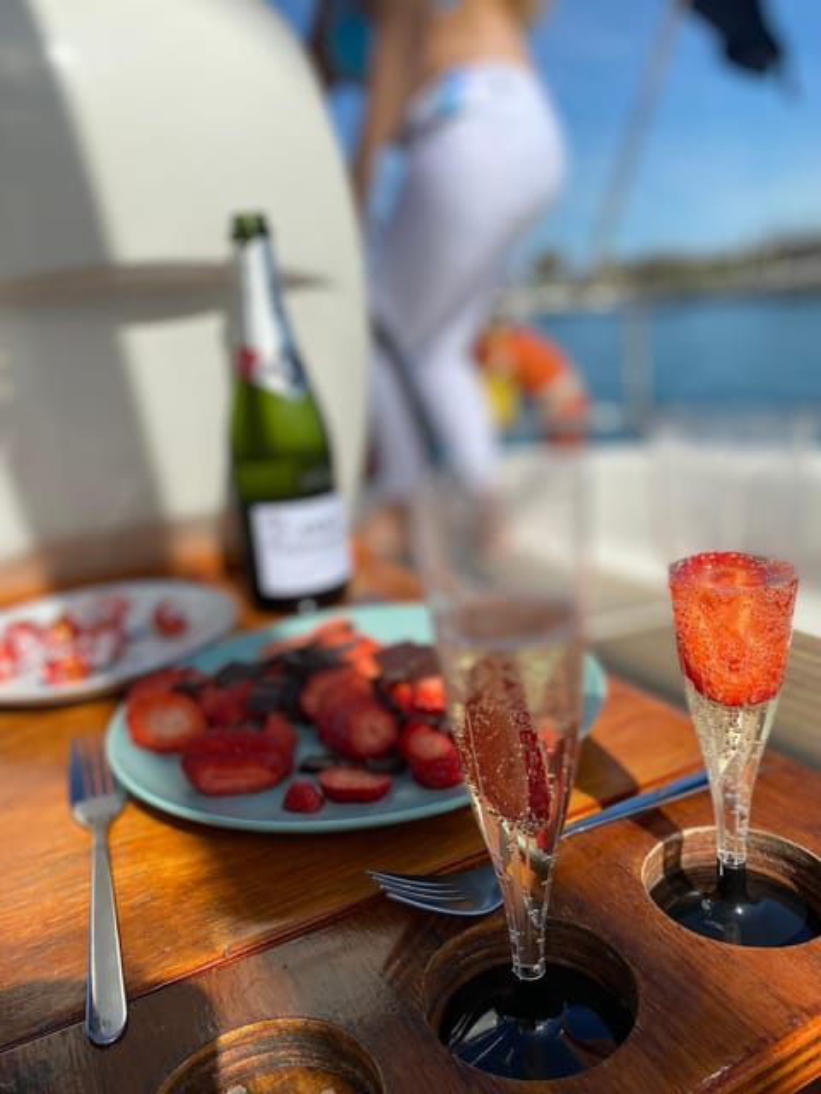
**Set the gripper width for the strawberry slice at column 732, row 624: how wide is it (mm)? No need to be exact. Number only.**
41

**how long the champagne flute at column 512, row 713 is (mm)? No need to be exact. Number only.**
203

**How far away does the strawberry slice at column 732, row 624 sit from the point where this was shot (mm)? No need to be exact. Number only.**
412

**Give me a length estimate for the teal plate at column 269, row 802. Give it in mm. No need to be exact. Number only.**
220

**Tell me the distance between the camera and the metal fork at column 484, row 879. Give it in mm. No need to be exact. Number only.**
462

